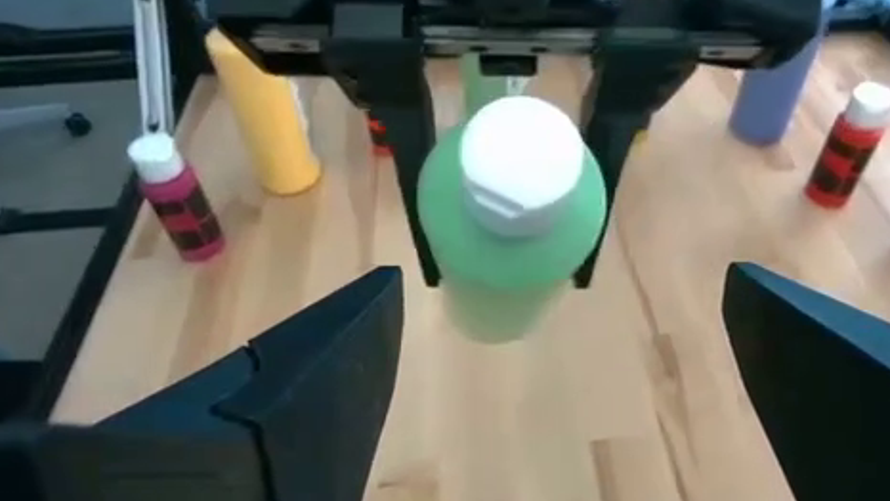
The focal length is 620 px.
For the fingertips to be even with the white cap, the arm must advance 3 cm.
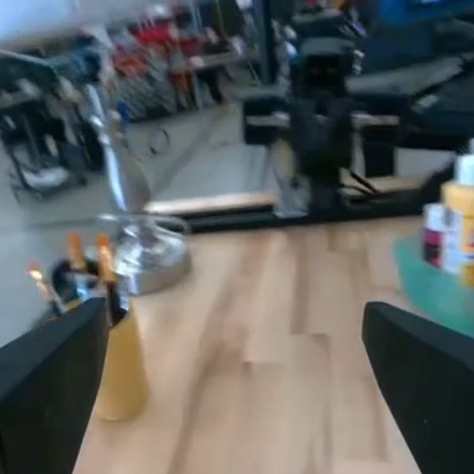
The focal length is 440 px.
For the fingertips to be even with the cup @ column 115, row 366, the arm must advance 23 cm.
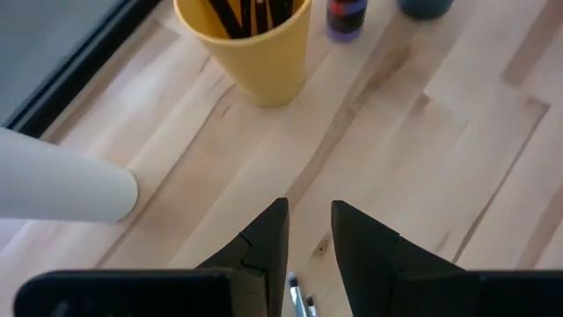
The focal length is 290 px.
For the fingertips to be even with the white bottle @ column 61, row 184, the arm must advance 6 cm.
